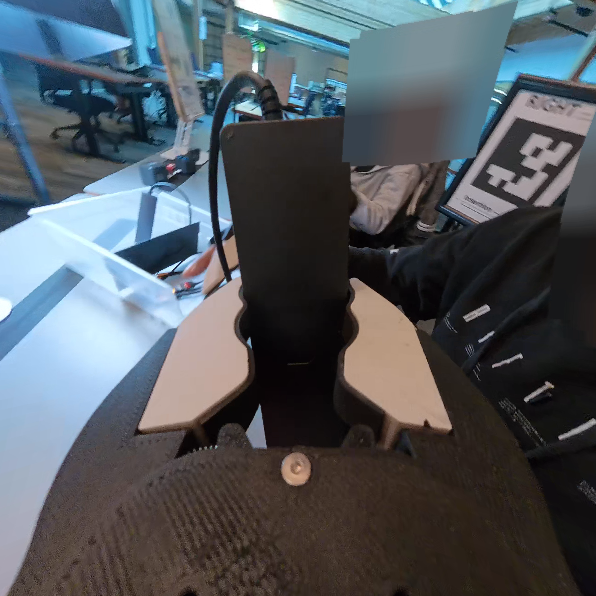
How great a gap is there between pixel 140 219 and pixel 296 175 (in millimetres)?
542

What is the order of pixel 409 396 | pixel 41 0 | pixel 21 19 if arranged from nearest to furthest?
pixel 409 396 < pixel 41 0 < pixel 21 19

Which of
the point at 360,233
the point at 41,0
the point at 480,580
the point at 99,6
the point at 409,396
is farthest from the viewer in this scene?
the point at 360,233

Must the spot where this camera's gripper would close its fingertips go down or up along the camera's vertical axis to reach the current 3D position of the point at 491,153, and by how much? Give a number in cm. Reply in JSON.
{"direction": "up", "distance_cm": 34.4}

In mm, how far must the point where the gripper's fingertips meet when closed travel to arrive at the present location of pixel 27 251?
591

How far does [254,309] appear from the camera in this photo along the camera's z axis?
0.107m

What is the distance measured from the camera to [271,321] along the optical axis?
0.360ft

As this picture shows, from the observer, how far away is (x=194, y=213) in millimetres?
518

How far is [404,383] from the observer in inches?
2.83

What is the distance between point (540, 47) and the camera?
4.306 metres

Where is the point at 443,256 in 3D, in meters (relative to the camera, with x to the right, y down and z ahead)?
(0.244, -0.069, 0.419)

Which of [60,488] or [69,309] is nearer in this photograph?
[60,488]

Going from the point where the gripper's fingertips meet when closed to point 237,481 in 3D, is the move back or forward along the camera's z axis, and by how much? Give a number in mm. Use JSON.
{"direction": "back", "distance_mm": 96}

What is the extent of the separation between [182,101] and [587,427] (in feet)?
4.108

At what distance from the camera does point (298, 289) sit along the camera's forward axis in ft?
0.337

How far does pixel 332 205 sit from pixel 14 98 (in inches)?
241.08

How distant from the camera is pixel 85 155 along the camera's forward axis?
105.19 inches

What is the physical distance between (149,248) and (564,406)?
1.936 ft

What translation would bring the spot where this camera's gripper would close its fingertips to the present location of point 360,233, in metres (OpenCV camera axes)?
(0.279, -0.281, 0.977)

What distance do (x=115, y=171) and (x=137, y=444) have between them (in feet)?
11.100

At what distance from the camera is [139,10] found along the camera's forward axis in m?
4.092

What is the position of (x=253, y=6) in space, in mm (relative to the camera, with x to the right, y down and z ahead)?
(-845, -5575, 4775)

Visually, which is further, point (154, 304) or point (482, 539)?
point (154, 304)

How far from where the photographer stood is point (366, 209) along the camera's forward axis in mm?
956

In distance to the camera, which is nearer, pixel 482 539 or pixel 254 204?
pixel 482 539

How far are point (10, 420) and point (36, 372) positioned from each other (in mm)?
60

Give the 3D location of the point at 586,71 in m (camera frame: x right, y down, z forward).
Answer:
(4.487, -3.520, 3.893)
